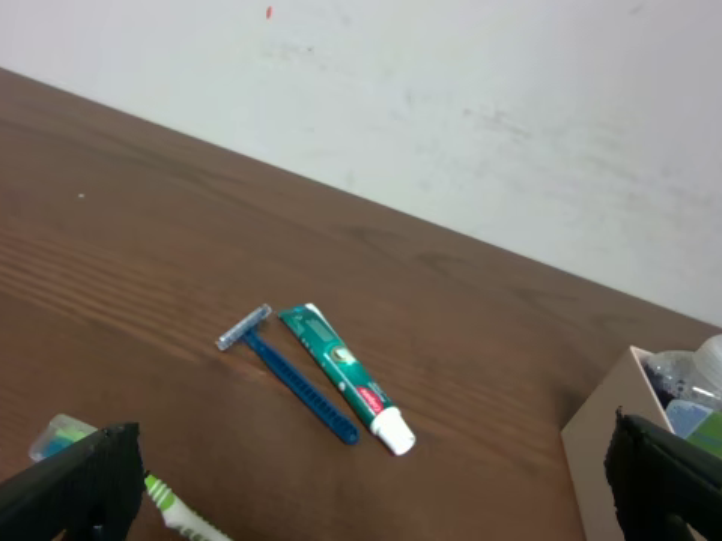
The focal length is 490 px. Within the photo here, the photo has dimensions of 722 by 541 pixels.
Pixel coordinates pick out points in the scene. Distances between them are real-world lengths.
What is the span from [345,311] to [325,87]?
0.950ft

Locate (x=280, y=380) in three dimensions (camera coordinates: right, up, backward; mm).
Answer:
(-54, -74, -329)

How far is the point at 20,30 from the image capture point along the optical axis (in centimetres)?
58.2

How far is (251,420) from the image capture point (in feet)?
0.969

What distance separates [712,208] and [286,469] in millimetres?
578

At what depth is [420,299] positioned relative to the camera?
1.542 ft

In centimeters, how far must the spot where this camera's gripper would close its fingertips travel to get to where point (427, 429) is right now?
25.4

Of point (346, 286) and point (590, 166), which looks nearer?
point (346, 286)

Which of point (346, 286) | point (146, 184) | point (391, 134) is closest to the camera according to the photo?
point (346, 286)

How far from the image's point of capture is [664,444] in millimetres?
73

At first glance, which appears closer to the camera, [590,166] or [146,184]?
[146,184]

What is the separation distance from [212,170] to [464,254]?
30.8 cm

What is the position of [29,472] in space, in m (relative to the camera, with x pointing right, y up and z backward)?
(-0.048, -0.029, -0.070)

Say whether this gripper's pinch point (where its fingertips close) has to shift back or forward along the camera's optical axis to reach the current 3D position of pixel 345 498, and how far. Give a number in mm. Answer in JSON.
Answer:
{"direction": "forward", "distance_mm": 176}

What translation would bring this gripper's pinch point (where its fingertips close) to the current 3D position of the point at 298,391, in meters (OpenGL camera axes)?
(-0.041, -0.045, -0.222)

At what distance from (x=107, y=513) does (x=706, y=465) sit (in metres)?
0.094

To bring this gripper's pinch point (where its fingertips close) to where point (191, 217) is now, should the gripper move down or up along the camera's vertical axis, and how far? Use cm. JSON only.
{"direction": "up", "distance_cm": 8.5}

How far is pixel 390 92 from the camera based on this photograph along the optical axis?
1.830 ft

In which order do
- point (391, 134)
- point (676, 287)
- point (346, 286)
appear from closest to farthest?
1. point (346, 286)
2. point (391, 134)
3. point (676, 287)

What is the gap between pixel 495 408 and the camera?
373 mm

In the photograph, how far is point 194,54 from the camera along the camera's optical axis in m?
0.568

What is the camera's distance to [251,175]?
57.7 centimetres

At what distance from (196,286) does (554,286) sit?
0.416m

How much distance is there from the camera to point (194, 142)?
1.979ft

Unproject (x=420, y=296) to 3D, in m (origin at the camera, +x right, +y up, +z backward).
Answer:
(0.058, -0.025, -0.473)

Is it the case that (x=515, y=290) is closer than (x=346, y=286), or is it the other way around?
(x=346, y=286)

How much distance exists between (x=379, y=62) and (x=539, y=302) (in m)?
0.322
